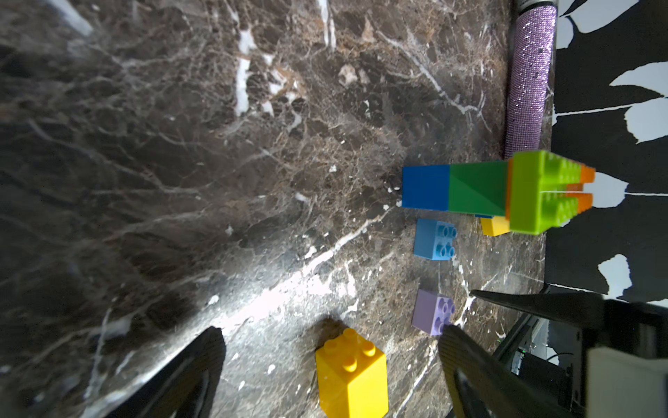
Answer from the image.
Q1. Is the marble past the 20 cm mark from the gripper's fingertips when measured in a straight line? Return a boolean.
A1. false

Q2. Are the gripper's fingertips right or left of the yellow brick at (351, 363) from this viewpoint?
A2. left

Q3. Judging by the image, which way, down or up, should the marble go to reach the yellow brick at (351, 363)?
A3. down

